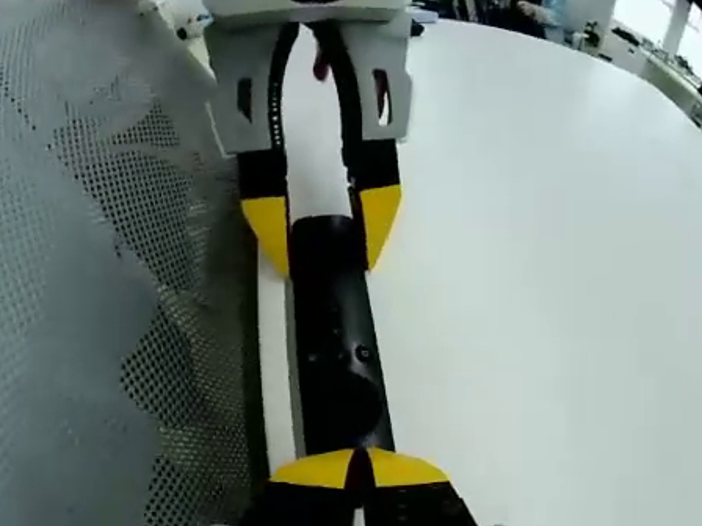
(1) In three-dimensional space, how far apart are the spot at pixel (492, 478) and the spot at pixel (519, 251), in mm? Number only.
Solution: 145
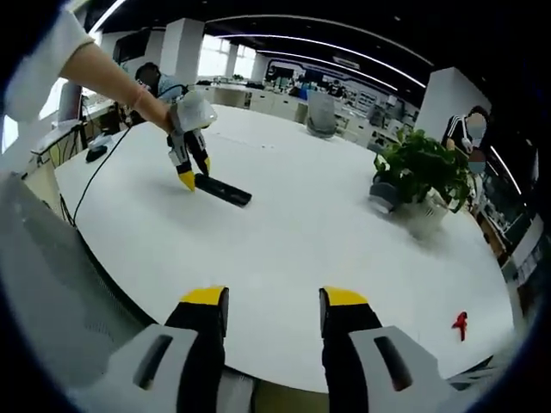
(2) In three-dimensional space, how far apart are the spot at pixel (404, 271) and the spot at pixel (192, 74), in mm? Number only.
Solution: 4455
